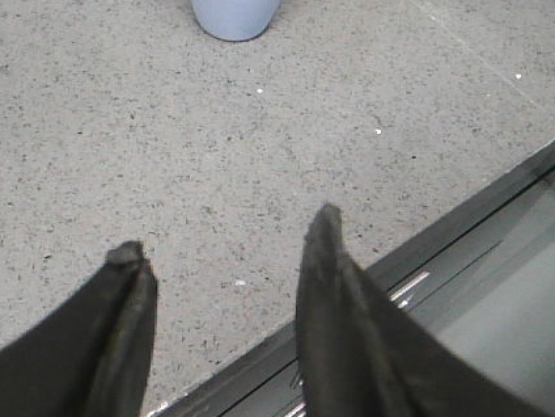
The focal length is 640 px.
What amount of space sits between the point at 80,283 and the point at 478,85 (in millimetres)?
290

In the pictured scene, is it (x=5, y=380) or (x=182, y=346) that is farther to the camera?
(x=182, y=346)

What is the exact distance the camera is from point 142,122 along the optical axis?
391 mm

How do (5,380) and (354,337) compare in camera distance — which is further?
(354,337)

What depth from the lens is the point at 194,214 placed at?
1.191ft

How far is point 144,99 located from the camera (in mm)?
401

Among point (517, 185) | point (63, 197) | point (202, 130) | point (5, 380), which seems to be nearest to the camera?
point (5, 380)

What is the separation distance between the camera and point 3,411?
68 mm

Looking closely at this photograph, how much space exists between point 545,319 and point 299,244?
118.4 centimetres

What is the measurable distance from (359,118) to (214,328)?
6.61 inches

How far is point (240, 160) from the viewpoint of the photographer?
1.265ft

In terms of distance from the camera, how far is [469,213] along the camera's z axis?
1.402 feet

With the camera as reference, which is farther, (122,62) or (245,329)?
(122,62)

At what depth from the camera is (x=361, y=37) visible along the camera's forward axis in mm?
453

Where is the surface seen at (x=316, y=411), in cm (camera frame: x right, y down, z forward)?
(0.6, 3.2, 10.8)

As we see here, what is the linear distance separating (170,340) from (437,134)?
0.212 m

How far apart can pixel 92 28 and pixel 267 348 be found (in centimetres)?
24.5

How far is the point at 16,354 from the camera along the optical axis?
7.9 cm

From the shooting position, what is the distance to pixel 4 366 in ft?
0.250

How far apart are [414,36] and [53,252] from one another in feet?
0.950

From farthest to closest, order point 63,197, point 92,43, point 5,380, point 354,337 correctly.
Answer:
point 92,43, point 63,197, point 354,337, point 5,380

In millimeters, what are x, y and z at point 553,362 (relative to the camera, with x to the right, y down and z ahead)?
(542, 299, 1352)

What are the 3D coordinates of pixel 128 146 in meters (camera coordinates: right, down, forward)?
(-0.090, -0.037, 0.381)
